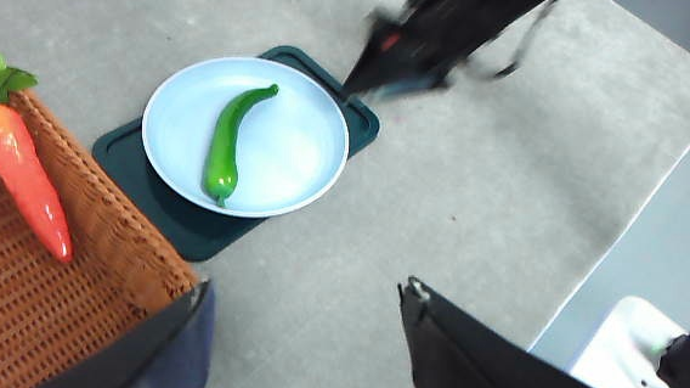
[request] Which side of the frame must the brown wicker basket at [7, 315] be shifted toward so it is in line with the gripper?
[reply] right
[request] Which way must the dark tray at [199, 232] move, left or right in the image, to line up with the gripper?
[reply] right
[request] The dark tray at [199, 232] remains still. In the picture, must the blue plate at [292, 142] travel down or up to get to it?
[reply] down
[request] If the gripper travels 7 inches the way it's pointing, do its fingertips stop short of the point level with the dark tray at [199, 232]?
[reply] yes
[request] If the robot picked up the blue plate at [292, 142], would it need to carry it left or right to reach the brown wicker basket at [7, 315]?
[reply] left
